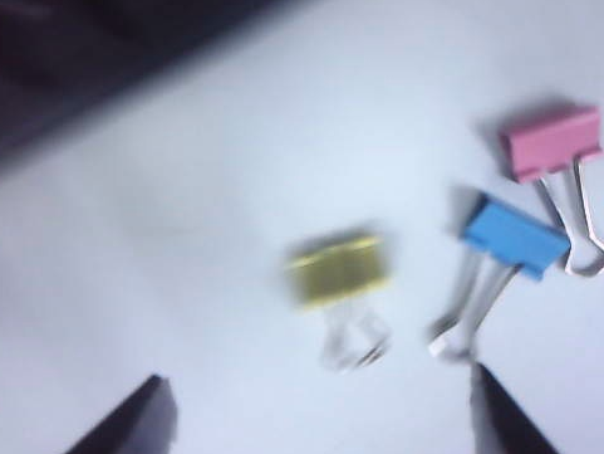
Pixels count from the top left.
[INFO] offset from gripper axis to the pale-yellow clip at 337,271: 0.1 inches to the left and 1.0 inches down
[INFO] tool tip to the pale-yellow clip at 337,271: 2.6 inches
